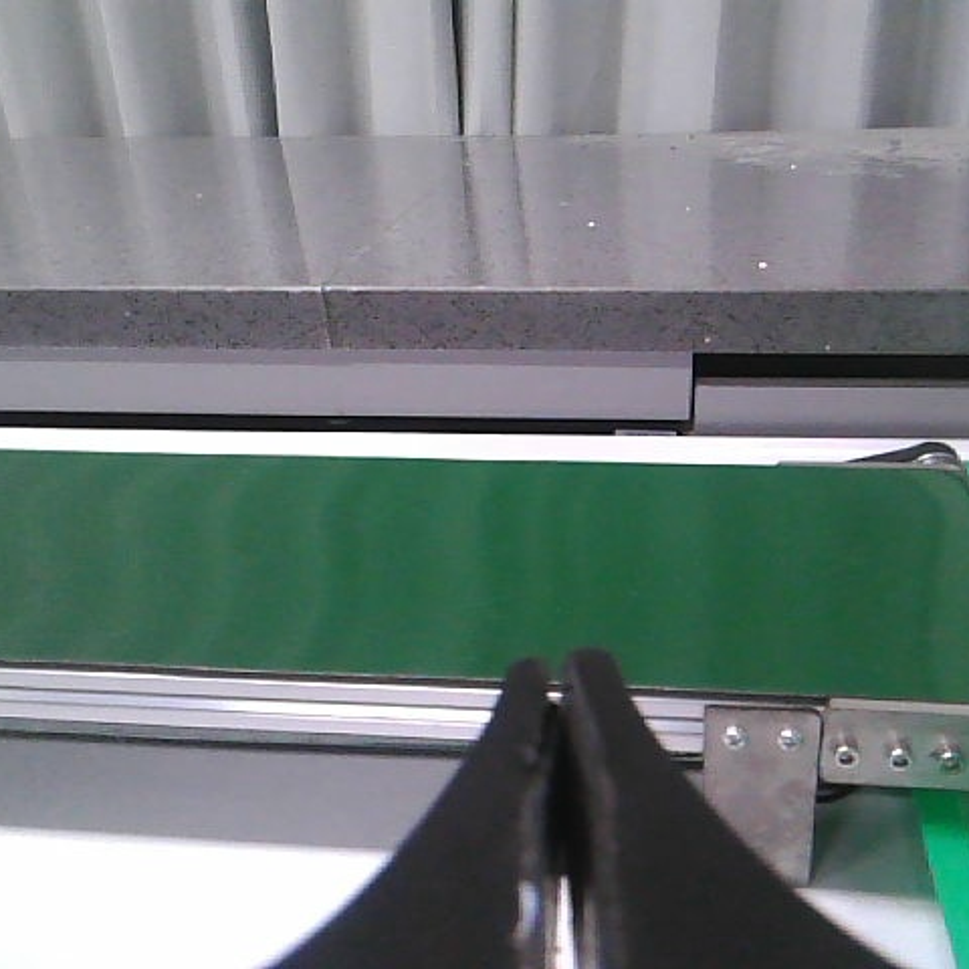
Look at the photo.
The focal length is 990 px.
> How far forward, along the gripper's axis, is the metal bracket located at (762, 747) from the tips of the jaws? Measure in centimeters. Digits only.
14.9
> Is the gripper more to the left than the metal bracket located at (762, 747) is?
yes
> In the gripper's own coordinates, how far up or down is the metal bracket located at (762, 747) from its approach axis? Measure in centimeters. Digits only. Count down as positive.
11.2
